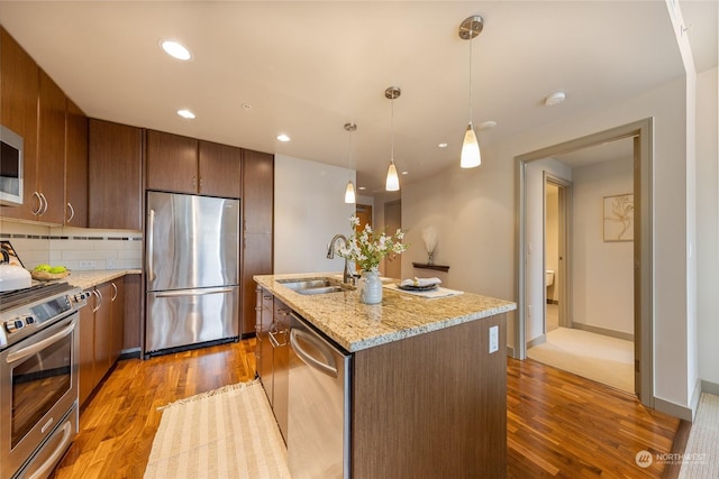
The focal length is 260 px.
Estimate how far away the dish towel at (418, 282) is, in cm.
180.2
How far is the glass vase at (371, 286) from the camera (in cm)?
139.3
